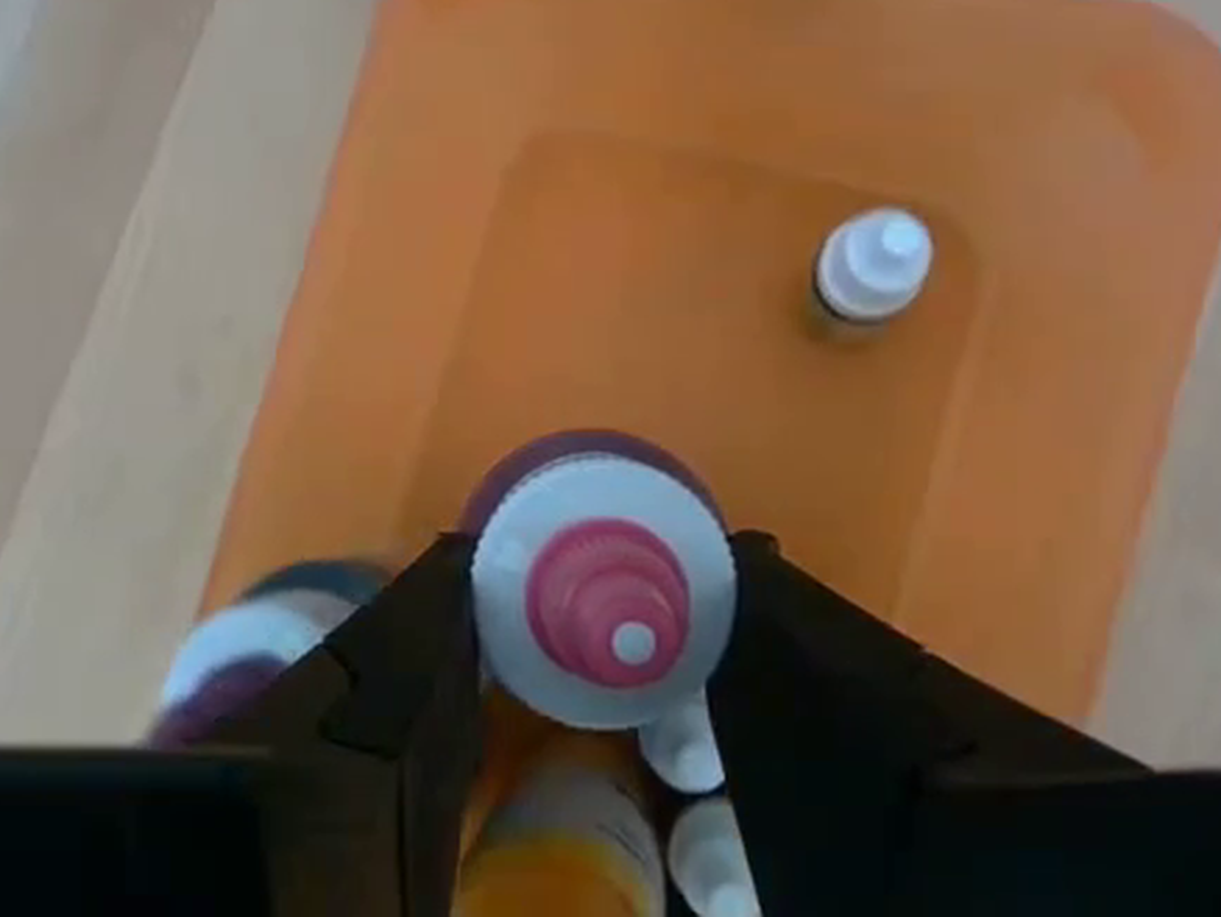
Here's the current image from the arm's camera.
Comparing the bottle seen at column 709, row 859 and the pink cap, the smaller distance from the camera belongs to the pink cap.
